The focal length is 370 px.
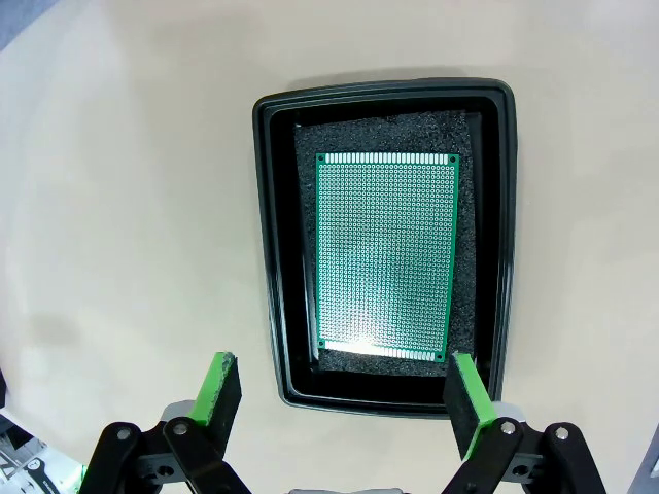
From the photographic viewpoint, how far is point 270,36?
0.211m

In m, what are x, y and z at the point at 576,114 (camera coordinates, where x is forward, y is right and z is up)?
(0.173, 0.144, 0.083)

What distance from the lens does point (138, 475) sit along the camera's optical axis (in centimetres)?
8.0

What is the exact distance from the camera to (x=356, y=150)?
0.669ft

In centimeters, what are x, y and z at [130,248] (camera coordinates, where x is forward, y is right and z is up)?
(27.6, -16.5, 0.6)

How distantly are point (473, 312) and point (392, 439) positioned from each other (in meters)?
0.117

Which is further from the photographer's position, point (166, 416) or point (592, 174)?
point (592, 174)

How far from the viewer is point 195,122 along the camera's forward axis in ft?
0.779

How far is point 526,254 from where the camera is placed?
0.198 meters

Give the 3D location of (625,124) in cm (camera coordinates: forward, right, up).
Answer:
(16.3, 17.8, 8.0)

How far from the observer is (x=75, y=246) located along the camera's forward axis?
0.297m

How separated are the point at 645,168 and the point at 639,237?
43mm

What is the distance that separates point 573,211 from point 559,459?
6.36 inches

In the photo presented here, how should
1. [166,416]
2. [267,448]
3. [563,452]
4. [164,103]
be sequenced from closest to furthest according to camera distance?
[563,452], [166,416], [164,103], [267,448]

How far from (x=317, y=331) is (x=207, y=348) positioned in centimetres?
10.1

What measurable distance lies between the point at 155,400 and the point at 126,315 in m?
0.088

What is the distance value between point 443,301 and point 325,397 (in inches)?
3.76

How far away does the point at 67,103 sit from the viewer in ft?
0.880

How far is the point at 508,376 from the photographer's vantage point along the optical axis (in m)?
0.216

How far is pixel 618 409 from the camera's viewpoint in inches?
7.71

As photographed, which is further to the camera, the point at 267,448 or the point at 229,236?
the point at 267,448

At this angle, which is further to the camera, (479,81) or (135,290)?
(135,290)

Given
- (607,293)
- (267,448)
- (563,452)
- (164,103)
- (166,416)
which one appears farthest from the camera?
(267,448)
